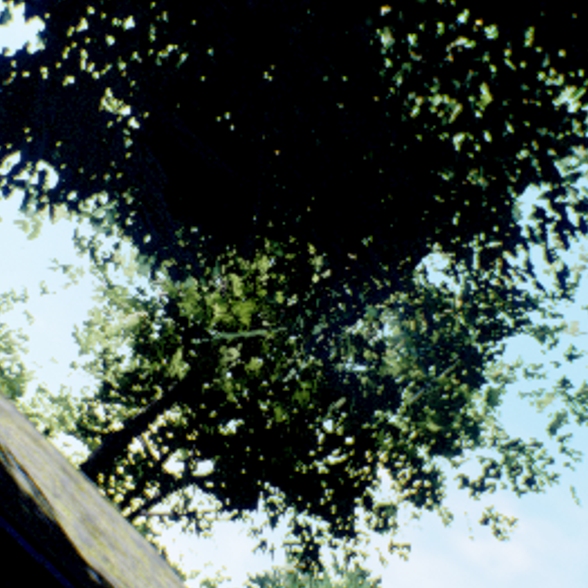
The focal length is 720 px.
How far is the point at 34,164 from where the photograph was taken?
6.44m

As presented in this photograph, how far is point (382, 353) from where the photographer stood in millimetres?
24314

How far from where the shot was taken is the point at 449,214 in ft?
47.0

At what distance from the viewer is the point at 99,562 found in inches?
344

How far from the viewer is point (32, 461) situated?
10286mm

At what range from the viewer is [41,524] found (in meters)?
7.71

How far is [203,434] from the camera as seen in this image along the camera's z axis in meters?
31.6

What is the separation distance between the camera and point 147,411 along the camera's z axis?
22.4 meters
